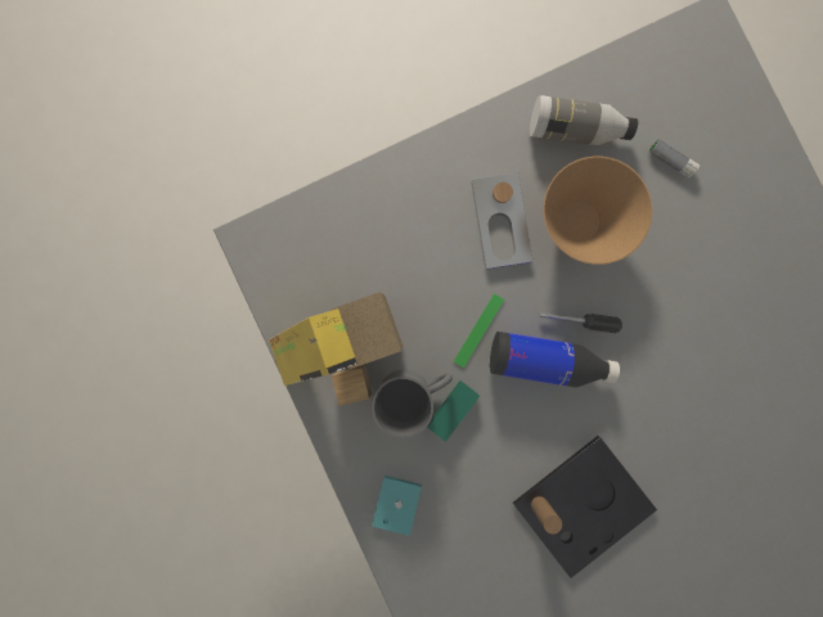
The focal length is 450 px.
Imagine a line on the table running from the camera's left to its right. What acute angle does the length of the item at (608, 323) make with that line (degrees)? 8°
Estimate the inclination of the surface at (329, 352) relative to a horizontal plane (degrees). 35°
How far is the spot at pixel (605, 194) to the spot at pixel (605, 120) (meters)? 0.101 m
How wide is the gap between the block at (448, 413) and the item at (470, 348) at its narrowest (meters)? 0.019 m
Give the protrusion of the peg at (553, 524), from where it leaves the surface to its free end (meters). 0.063 m
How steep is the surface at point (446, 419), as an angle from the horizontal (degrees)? 0°
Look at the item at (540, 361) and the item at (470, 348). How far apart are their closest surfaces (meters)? 0.015 m
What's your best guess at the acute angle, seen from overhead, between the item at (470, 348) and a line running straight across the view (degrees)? 59°
